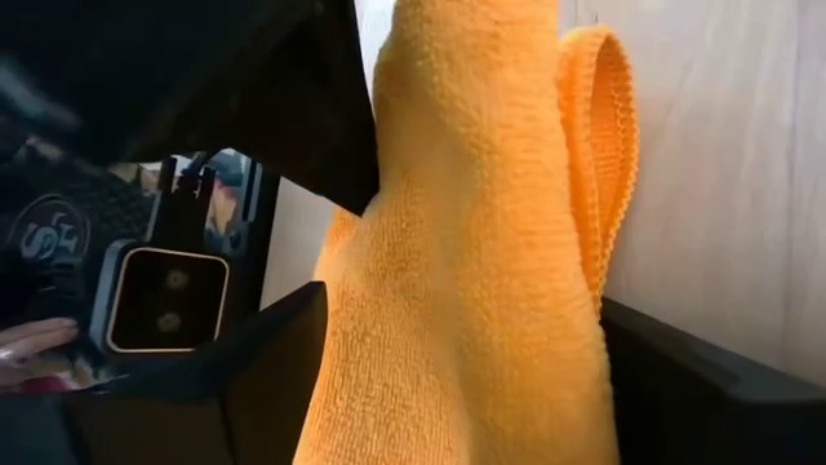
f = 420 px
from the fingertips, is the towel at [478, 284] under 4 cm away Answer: Yep
